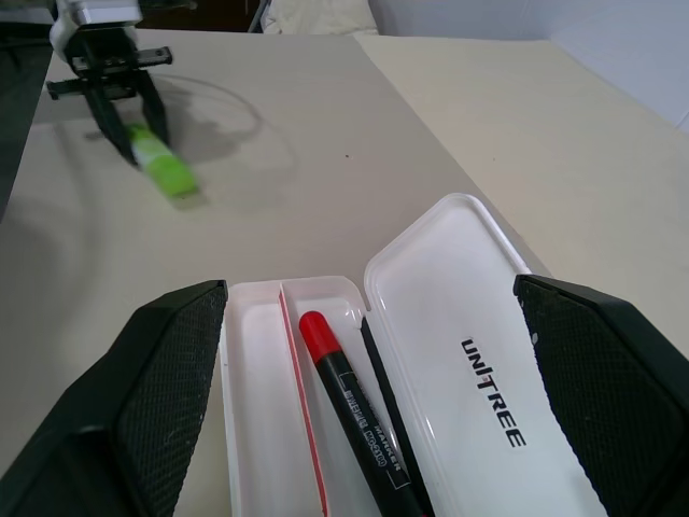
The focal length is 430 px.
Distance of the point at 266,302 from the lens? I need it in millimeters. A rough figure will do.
283
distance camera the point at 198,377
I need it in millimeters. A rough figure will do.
82
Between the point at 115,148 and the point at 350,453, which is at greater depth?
point at 115,148
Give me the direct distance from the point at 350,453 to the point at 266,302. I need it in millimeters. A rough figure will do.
109
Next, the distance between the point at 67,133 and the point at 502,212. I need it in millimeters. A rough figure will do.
403
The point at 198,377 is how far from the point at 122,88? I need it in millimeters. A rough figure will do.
368
